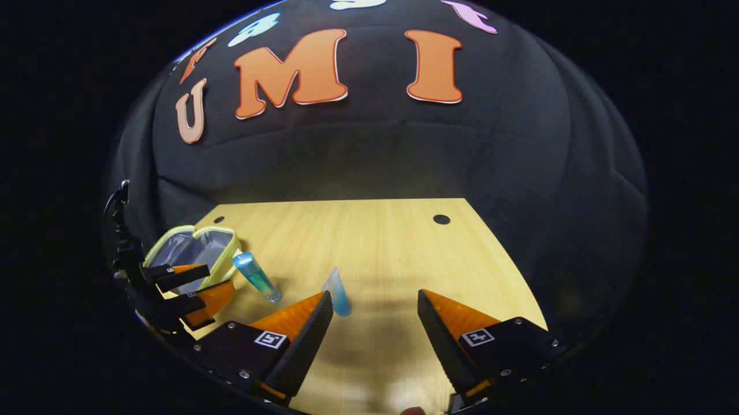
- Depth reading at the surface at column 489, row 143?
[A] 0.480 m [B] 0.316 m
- A
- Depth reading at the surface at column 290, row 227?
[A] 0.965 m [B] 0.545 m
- B
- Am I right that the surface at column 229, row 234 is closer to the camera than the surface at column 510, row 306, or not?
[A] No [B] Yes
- A
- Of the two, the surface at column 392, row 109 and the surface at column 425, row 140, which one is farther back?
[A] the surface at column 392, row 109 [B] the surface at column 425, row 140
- B
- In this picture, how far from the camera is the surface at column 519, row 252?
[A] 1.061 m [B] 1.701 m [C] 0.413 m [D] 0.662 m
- D
